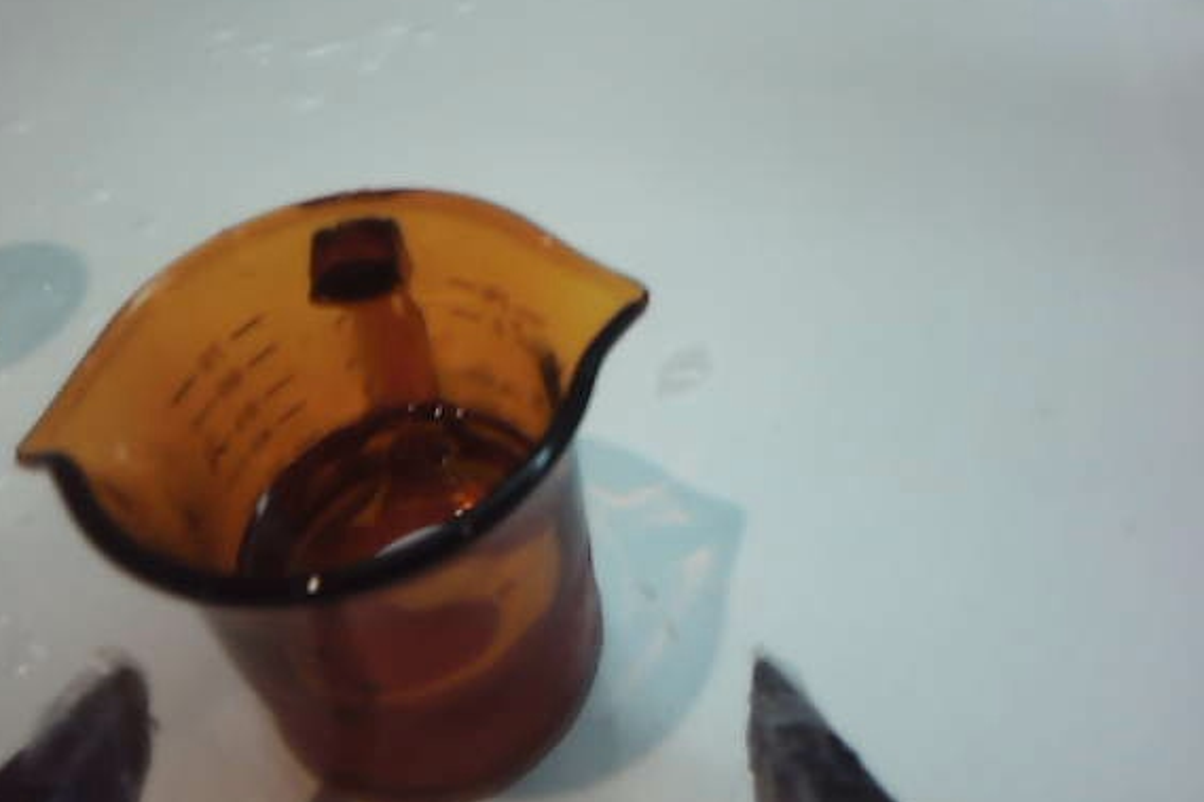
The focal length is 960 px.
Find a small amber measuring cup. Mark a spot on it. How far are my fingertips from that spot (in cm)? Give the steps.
Where the fingertips would meet: pixel (449, 678), depth: about 9.6 cm
Small amber measuring cup: pixel (422, 665), depth: about 10.9 cm
Forward = object depth - fingertip depth = 10.9 - 9.6 = 1.3 cm
Right of the fingertips: about -0.4 cm
Down from the fingertips: about 0.4 cm
Total distance = sqrt(forward^2 + right^2 + down^2) = sqrt(1.3^2 + (-0.4)^2 + 0.4^2) = 1.4 cm
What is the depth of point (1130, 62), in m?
0.234
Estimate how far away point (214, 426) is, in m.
0.130
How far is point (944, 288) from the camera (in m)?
0.188
